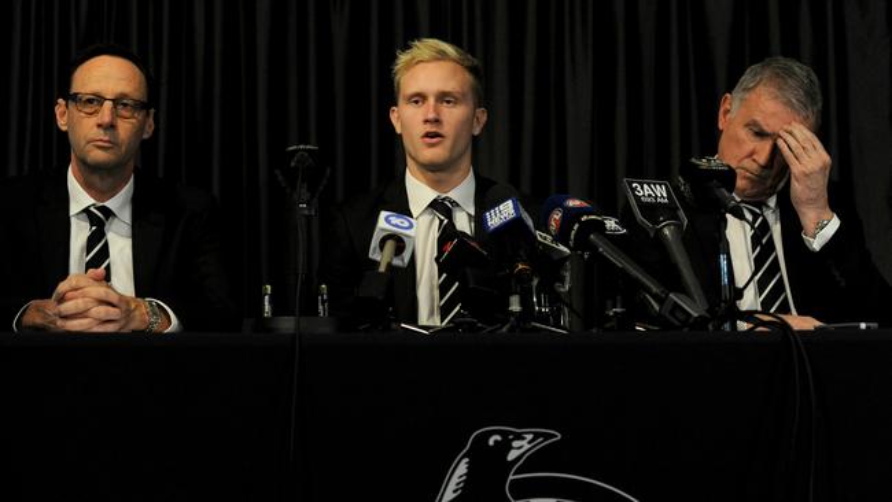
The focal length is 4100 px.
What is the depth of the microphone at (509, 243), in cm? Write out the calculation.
Opposite edges: (505, 199), (531, 279)
True size across the view: about 13.1 cm
Size in the image = sqrt((531 - 505)^2 + (279 - 199)^2) = 84 px
Distance from the camera = focal length * true size / size in the image = 4100 * 13.1 / 84 = 639.4 cm
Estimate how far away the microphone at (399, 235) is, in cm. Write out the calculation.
Opposite edges: (401, 213), (388, 265)
True size across the view: about 8.4 cm
Size in the image = sqrt((401 - 388)^2 + (265 - 213)^2) = 54 px
Distance from the camera = focal length * true size / size in the image = 4100 * 8.4 / 54 = 637.8 cm
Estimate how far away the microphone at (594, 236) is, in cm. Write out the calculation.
Opposite edges: (547, 200), (705, 318)
True size across the view: about 30.7 cm
Size in the image = sqrt((705 - 547)^2 + (318 - 200)^2) = 197 px
Distance from the camera = focal length * true size / size in the image = 4100 * 30.7 / 197 = 638.9 cm
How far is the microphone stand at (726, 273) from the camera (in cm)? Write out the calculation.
Opposite edges: (723, 214), (725, 330)
True size across the view: about 18.3 cm
Size in the image = sqrt((725 - 723)^2 + (330 - 214)^2) = 116 px
Distance from the camera = focal length * true size / size in the image = 4100 * 18.3 / 116 = 646.8 cm
